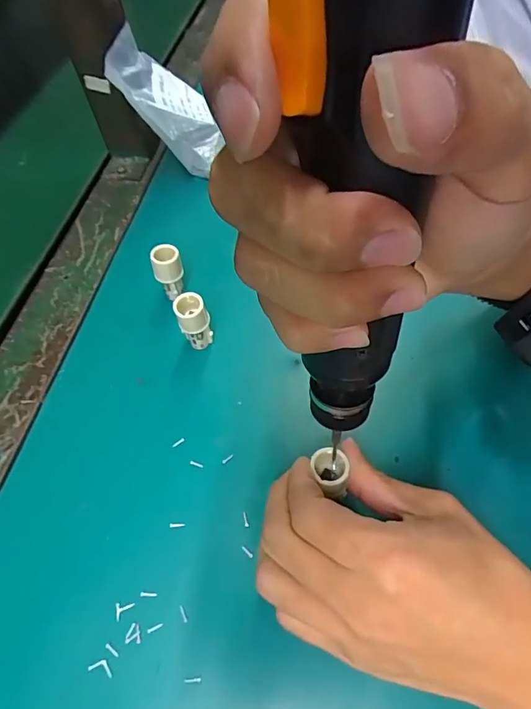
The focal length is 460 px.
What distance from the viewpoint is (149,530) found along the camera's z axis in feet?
0.81

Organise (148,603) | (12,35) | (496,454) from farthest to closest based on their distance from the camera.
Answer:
1. (12,35)
2. (496,454)
3. (148,603)

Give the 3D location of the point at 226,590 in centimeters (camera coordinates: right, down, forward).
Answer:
(-1.9, 11.7, 22.7)

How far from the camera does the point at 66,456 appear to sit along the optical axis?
27.2 centimetres

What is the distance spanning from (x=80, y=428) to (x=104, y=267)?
0.14 m

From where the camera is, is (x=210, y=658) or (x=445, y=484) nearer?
(x=210, y=658)

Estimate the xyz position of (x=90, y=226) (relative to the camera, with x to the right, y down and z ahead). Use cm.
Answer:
(-14.9, -10.9, 39.1)

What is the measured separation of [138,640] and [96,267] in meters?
0.26

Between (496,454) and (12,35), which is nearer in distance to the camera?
(496,454)

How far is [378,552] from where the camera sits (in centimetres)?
16.7

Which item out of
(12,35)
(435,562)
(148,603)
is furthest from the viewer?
(12,35)

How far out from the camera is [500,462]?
9.84 inches

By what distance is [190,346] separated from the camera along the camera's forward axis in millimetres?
313

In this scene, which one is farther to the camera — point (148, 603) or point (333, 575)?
point (148, 603)

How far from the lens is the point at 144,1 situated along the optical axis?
0.73m

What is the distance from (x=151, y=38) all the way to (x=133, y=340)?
0.72m

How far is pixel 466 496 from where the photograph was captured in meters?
0.25

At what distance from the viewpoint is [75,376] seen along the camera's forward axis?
30.2cm

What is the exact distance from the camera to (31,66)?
19.83 inches

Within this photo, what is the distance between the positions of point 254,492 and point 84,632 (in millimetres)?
104

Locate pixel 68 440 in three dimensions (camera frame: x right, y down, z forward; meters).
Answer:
(-0.119, 0.052, 0.277)

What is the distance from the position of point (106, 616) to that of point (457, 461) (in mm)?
200

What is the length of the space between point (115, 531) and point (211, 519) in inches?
2.04
